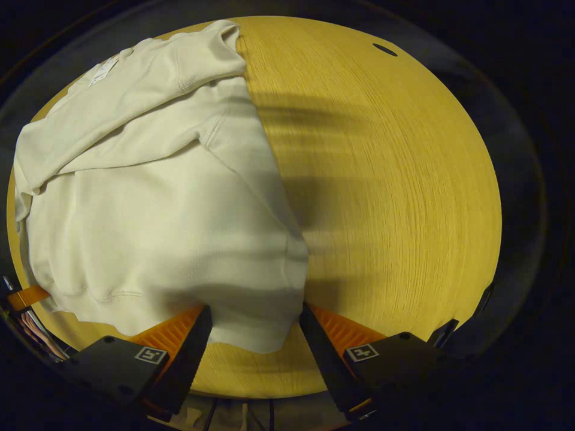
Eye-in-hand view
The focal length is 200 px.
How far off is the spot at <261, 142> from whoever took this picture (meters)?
Maybe 0.131 m.
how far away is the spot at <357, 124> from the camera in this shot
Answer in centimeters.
About 14.9 cm from the camera.
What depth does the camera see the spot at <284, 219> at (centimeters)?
That's 13.1 cm.
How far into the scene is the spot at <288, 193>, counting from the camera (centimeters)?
13.6 cm.
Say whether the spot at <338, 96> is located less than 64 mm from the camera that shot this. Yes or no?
No.
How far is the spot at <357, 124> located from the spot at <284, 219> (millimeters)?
Roughly 119 mm.
